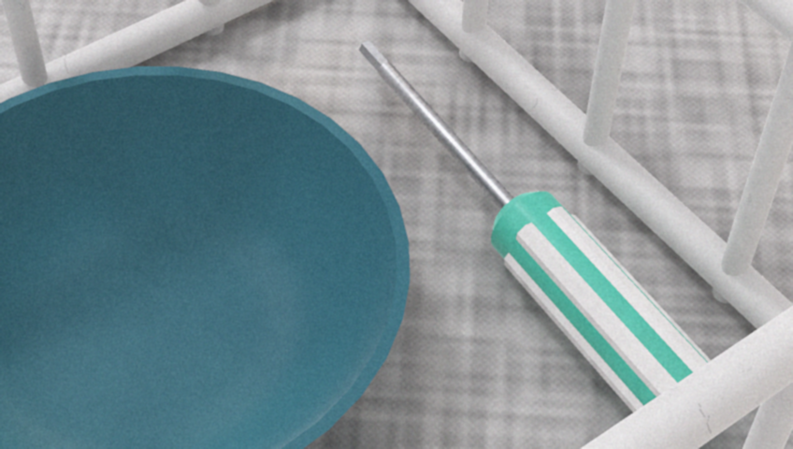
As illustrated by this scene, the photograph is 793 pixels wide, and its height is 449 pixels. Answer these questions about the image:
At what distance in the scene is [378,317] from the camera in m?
0.322

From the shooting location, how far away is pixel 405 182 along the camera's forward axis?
1.239ft

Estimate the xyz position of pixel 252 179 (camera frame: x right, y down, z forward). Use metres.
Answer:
(-0.036, -0.011, 0.362)

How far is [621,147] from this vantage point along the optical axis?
38.7 cm

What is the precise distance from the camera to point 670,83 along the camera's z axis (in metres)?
0.402

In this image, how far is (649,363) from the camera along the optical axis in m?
0.320

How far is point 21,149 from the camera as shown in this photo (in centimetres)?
35.5

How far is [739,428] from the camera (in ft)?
1.093

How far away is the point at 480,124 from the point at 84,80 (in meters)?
0.105

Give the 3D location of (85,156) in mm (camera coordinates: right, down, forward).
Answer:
(-78, -17, 362)

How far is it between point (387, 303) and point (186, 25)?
12.1cm

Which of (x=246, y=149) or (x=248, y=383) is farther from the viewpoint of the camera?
(x=246, y=149)

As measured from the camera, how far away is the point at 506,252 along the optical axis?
0.350 m

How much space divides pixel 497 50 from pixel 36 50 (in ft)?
0.399

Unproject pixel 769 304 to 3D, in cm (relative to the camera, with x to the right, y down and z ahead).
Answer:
(8.8, 1.9, 34.1)

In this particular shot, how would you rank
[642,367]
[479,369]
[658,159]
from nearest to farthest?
1. [642,367]
2. [479,369]
3. [658,159]

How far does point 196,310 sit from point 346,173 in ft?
0.159

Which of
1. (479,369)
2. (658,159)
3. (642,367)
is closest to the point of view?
(642,367)

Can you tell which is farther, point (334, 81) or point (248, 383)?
point (334, 81)

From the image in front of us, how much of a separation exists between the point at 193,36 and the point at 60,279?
0.286 ft

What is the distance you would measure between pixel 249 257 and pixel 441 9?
0.315ft

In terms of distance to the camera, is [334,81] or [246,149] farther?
[334,81]

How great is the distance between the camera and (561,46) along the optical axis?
41.1 cm
